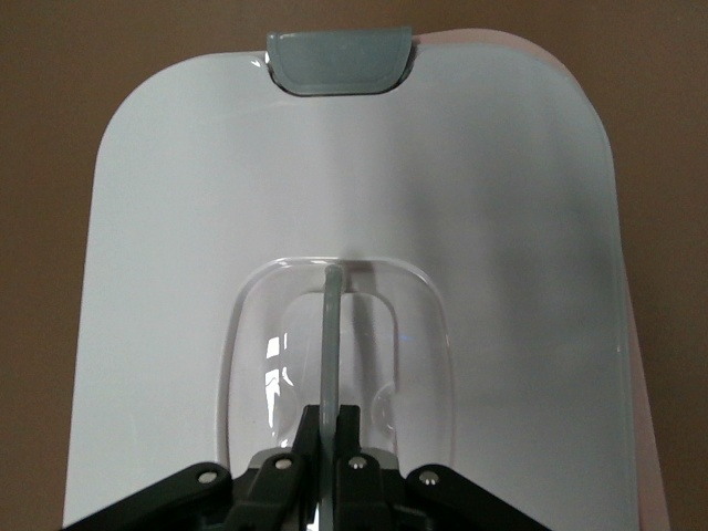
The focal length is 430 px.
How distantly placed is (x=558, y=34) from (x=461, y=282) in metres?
0.236

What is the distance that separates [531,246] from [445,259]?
3.8cm

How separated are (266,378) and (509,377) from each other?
0.348 ft

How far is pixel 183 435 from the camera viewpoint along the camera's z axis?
7.18 inches

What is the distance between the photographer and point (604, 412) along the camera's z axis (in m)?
0.177

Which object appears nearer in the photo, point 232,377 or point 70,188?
point 232,377

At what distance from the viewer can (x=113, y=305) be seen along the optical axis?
0.193m

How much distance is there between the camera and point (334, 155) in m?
0.200

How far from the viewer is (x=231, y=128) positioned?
0.677 feet

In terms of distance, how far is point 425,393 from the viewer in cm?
18.4

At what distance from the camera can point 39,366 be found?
321mm

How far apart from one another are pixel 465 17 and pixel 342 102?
0.183 meters

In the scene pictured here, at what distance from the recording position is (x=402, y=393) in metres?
0.185

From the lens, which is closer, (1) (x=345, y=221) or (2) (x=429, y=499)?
(2) (x=429, y=499)

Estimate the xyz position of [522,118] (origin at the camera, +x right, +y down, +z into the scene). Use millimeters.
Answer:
(75, -68, 192)

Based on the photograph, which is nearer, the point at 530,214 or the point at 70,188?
the point at 530,214

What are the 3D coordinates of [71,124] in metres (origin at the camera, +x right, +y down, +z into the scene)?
(-0.224, -0.114, 0.332)
